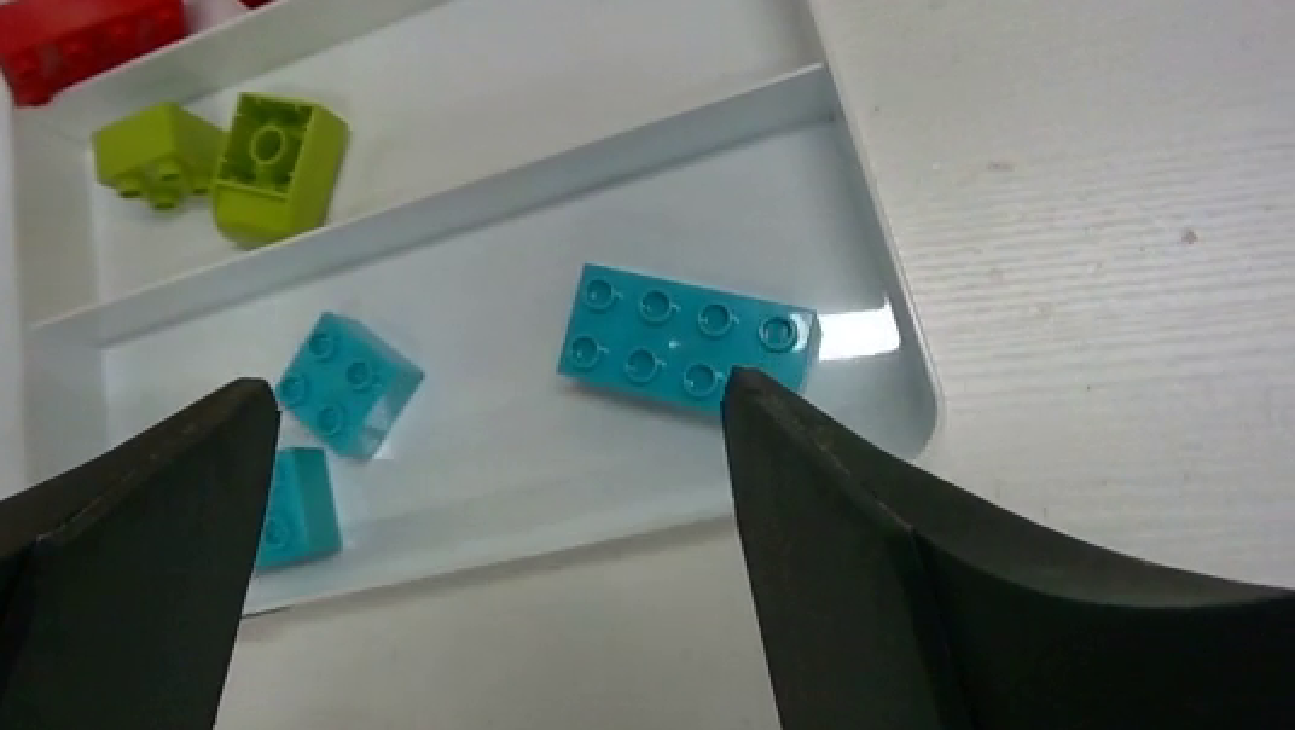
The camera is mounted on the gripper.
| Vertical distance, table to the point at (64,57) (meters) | 0.048 |
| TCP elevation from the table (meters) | 0.130 |
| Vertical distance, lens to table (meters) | 0.269 |
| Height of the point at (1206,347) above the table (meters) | 0.000 |
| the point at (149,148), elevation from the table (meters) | 0.036 |
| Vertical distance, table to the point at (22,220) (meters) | 0.036 |
